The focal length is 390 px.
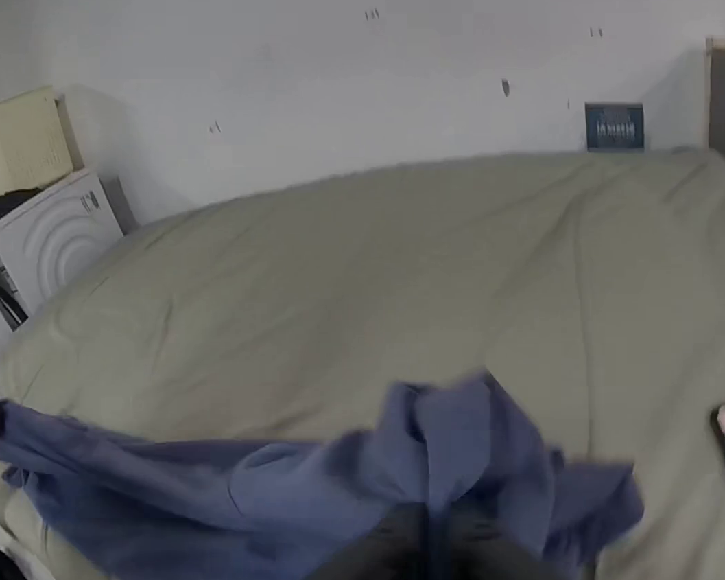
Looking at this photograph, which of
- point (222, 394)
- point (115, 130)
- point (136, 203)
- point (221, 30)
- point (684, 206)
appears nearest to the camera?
point (222, 394)

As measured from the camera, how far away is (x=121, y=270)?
3.124ft

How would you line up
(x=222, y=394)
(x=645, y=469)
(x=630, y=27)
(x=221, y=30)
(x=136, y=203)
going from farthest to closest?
1. (x=136, y=203)
2. (x=221, y=30)
3. (x=630, y=27)
4. (x=222, y=394)
5. (x=645, y=469)

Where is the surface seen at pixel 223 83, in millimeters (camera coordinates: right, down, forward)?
(-499, -717, 1203)

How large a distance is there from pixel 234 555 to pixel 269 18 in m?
1.346

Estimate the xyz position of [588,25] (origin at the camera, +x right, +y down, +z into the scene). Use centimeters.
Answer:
(56.3, -75.2, 79.0)

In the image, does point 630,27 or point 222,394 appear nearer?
point 222,394

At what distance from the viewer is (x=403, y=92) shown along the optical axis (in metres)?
1.064

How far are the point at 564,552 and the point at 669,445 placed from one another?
11.6 cm

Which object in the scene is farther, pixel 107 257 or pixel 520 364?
pixel 107 257

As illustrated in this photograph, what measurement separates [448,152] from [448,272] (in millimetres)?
788

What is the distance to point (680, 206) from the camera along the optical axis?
0.448 meters

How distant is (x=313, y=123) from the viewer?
1.196 m

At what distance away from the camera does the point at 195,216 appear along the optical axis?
1.229m

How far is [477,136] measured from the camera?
3.485ft

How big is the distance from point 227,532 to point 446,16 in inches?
47.08

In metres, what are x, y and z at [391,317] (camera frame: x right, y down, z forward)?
(0.030, 0.028, 0.404)

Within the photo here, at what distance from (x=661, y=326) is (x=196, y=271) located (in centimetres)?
73.7

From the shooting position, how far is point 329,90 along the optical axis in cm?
112.5

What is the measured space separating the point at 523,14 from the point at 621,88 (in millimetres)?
341

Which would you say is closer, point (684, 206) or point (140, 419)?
point (140, 419)

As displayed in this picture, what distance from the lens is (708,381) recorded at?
21.2 cm

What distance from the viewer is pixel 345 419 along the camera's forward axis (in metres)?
0.302
